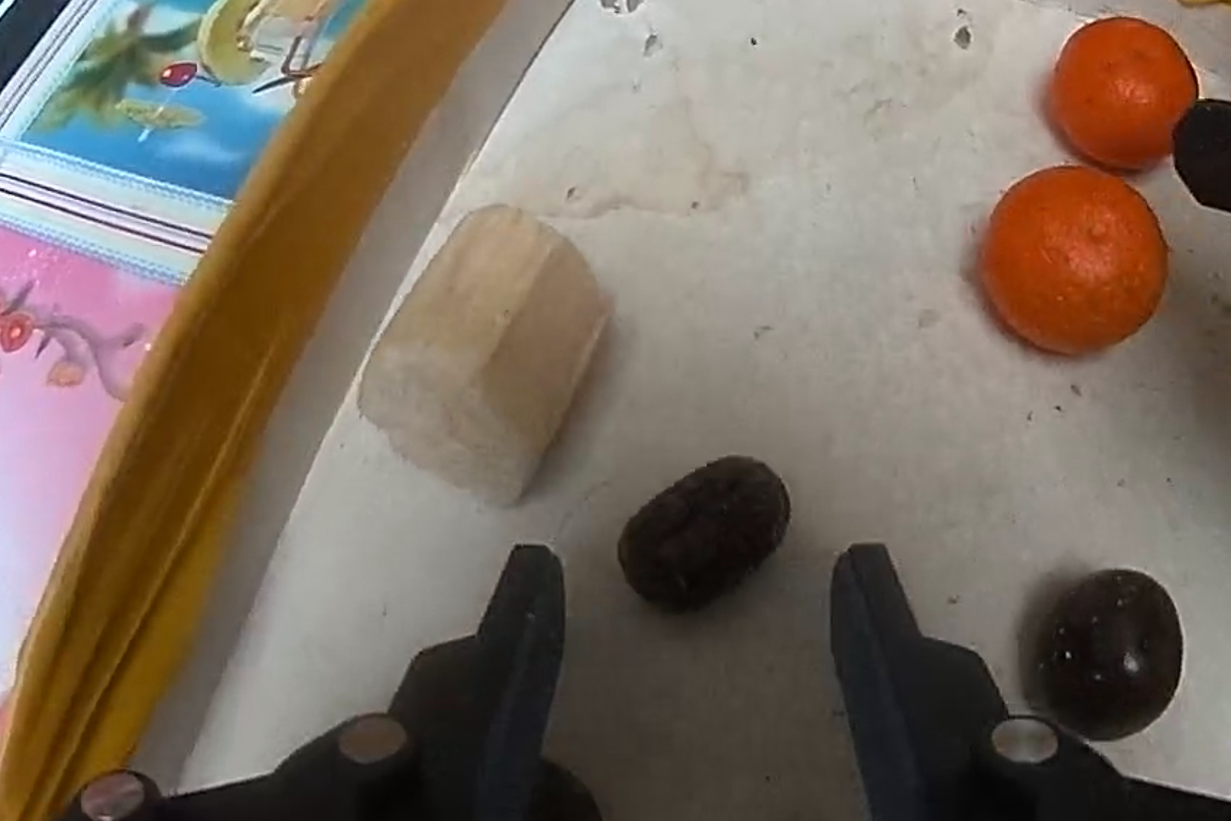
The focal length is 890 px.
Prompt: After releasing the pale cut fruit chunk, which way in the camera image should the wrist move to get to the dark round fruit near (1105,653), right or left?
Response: right

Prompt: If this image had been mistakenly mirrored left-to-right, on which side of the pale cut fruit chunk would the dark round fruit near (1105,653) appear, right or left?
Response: left

